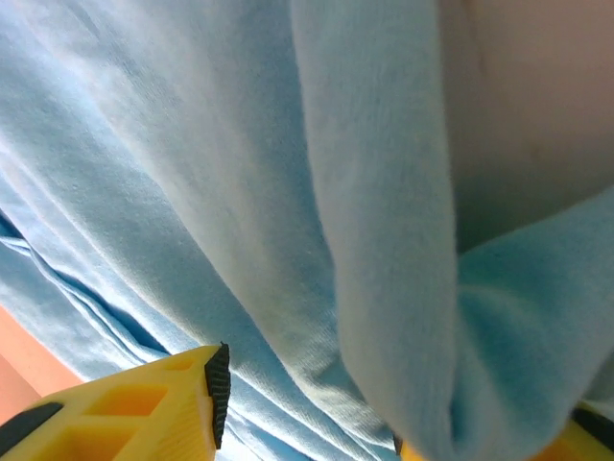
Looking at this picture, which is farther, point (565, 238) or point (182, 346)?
point (182, 346)

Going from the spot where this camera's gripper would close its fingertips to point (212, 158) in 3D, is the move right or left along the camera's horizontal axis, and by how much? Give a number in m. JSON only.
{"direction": "left", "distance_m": 0.024}

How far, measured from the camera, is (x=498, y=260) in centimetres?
6.9

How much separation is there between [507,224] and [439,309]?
0.79 inches

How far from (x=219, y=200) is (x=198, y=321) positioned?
0.170 feet

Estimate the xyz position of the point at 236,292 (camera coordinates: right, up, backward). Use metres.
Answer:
(-0.020, -0.018, -0.109)

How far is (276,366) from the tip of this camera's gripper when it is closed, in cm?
2.6

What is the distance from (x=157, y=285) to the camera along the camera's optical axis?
131 millimetres

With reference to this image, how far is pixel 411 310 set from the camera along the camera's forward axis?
0.223 ft

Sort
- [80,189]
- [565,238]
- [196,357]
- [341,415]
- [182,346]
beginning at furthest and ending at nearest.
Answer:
[182,346] > [80,189] > [341,415] > [196,357] > [565,238]

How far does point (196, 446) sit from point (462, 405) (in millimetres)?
49

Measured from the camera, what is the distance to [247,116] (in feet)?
0.264

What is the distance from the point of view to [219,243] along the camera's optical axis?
0.345 ft

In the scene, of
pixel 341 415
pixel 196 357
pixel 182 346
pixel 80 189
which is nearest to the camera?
pixel 196 357

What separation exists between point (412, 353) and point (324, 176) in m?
0.037

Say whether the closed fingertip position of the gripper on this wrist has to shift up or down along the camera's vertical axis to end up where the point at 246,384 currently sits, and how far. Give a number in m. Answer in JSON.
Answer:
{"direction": "down", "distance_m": 0.022}

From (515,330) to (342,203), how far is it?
1.52 inches

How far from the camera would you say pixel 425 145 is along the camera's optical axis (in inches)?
2.43

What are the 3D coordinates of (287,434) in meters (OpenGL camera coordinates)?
(-0.007, -0.074, -0.137)

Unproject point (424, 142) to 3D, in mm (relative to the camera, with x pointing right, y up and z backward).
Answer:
(20, 14, -62)

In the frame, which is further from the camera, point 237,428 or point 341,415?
point 237,428

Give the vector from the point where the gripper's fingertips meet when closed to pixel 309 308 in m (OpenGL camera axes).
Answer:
(0.000, 0.013, -0.005)

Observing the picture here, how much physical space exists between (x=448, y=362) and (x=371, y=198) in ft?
0.104

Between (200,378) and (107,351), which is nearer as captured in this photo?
(200,378)

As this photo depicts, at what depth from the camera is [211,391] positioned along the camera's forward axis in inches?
3.17

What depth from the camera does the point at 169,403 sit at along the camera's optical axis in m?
0.064

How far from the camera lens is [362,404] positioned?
0.101m
